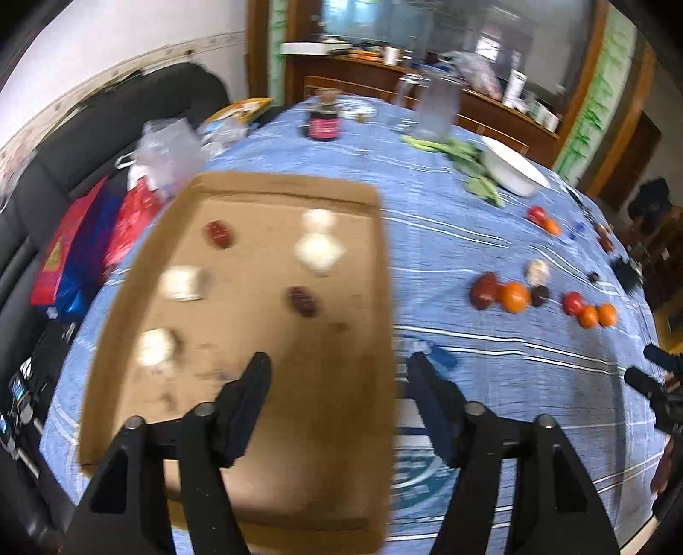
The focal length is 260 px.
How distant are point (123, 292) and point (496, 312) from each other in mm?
334

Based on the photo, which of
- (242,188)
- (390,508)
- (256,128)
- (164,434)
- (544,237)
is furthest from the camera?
(256,128)

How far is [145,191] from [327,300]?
0.628m

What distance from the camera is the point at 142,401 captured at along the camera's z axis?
14.0cm

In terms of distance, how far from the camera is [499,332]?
0.704 feet

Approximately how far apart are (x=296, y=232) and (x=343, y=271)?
63 mm

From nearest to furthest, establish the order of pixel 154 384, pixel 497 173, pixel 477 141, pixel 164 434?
pixel 164 434 < pixel 154 384 < pixel 497 173 < pixel 477 141

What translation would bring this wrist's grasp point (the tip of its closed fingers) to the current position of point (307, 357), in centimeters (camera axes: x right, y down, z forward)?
(-2.3, 1.6, 5.1)

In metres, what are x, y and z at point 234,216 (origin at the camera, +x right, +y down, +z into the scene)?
(-0.112, -0.075, 0.254)

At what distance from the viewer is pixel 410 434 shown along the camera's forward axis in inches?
6.34

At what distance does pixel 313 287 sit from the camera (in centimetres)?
21.7

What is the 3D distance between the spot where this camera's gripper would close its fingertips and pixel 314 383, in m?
0.055

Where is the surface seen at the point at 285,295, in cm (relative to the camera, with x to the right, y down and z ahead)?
(-4.4, 0.6, 20.8)

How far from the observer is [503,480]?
0.445ft

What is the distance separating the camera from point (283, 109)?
0.984 meters

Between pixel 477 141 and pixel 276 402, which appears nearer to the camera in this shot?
pixel 276 402

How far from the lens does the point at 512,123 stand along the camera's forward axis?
0.673 meters

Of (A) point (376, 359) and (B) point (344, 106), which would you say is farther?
(B) point (344, 106)

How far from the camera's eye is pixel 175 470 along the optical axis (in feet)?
0.390

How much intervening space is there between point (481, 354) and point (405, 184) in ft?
0.781

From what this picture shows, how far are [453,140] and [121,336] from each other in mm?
576

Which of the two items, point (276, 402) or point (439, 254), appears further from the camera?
point (439, 254)

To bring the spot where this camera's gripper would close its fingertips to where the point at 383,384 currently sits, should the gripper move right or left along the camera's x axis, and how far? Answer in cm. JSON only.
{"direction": "right", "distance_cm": 2.9}

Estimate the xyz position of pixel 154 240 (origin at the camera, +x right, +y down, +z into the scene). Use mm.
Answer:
(-166, -42, 189)

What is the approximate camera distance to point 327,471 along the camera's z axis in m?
0.139

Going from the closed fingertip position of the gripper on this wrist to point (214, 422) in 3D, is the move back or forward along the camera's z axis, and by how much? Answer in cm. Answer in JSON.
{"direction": "back", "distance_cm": 6.3}

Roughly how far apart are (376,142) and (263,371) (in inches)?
16.76
